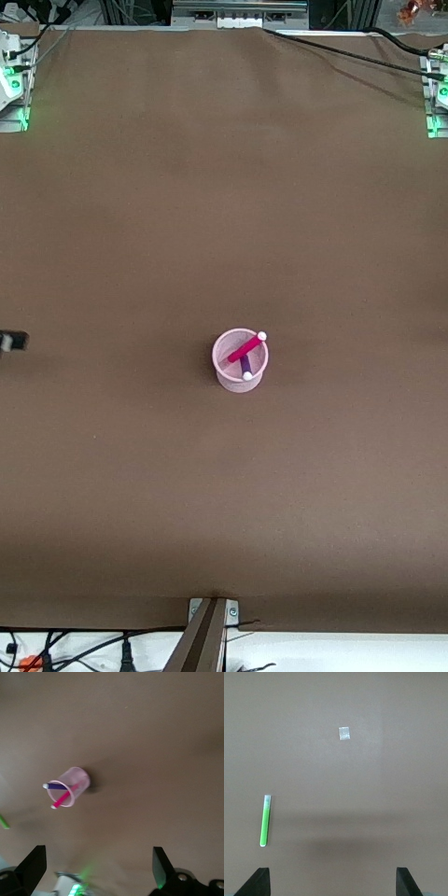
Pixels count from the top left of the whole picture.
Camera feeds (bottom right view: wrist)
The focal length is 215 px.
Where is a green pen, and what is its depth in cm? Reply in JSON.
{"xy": [265, 821], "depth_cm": 53.4}
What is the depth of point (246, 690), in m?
0.502
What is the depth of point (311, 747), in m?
0.519
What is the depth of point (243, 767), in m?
0.524
